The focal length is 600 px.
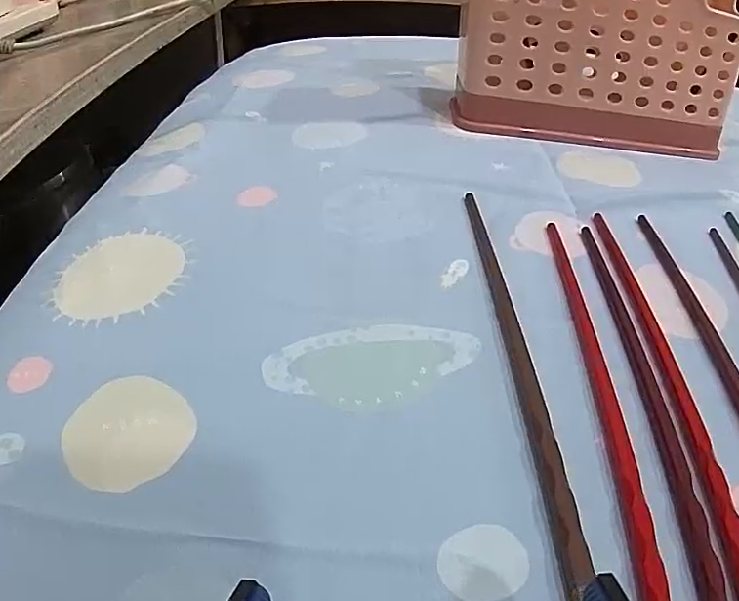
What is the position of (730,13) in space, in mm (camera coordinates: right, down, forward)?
(235, -213, 326)

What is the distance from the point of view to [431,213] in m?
0.28

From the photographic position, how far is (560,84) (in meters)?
0.34

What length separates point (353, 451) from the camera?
0.17 metres

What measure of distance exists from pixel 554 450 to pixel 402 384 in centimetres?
5.4

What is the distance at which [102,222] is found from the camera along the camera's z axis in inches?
11.40

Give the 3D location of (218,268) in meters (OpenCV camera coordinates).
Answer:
(-0.064, -0.015, 0.249)

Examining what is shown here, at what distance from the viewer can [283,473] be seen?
0.17m

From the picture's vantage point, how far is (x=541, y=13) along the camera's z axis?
0.31 meters

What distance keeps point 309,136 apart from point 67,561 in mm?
275

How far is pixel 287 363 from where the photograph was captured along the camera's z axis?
0.671 ft

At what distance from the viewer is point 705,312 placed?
0.717 feet

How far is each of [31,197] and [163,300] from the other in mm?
338

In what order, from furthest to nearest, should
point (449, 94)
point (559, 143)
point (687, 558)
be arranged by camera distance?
point (449, 94), point (559, 143), point (687, 558)

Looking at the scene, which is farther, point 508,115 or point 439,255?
point 508,115

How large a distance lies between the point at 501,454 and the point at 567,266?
0.10 metres

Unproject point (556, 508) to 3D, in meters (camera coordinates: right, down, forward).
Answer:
(0.052, 0.057, 0.155)

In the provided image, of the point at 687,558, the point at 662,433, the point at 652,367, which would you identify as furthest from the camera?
the point at 652,367

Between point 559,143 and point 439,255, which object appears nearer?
point 439,255

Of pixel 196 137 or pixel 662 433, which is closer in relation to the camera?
pixel 662 433

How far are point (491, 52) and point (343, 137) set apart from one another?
101mm

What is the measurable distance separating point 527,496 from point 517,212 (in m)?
0.16

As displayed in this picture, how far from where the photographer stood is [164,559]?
0.15 m
